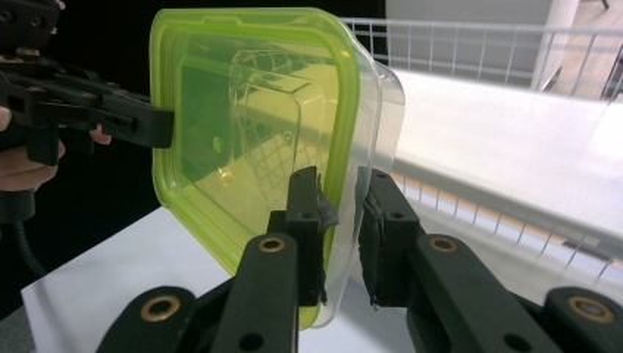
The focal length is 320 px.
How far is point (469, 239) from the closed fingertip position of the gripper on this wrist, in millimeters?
340

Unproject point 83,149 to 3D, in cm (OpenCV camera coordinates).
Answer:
(-15.4, -1.8, 21.5)

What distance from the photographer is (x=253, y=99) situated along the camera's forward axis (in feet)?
0.540

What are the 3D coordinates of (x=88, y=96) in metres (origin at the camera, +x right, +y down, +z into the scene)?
(-0.123, -0.044, 0.175)

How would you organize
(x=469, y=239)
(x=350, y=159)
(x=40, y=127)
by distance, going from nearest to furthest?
(x=350, y=159), (x=40, y=127), (x=469, y=239)

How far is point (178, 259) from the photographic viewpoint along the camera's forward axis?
458 mm

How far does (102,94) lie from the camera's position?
0.185 m

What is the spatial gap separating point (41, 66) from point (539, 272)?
0.468 meters

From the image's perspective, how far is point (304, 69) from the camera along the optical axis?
131 mm

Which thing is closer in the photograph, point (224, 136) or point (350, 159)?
point (350, 159)

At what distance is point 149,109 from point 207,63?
4.5 cm

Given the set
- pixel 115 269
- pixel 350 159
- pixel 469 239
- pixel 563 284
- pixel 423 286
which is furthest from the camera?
pixel 115 269

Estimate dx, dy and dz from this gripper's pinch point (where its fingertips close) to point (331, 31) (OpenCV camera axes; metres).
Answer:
(-0.003, -0.046, -0.025)

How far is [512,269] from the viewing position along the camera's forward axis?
0.349 m

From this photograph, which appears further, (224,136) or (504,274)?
(504,274)

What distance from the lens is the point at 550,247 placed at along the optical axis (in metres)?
0.363

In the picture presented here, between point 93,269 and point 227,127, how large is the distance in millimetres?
429

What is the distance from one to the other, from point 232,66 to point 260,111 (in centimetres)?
2.9

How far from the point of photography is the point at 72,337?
0.384m

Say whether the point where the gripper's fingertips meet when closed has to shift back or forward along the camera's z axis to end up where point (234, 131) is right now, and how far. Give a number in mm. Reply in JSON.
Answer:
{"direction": "forward", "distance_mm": 65}

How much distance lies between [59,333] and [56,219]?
0.582m

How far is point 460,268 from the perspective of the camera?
0.060 metres

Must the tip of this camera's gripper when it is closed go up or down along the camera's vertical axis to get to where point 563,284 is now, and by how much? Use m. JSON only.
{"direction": "down", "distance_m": 0.106}

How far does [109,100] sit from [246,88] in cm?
8.3

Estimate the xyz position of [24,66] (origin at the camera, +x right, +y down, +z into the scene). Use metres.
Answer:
(-0.165, -0.063, 0.183)

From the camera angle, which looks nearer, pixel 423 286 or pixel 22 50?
pixel 423 286

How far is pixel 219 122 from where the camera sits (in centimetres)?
18.1
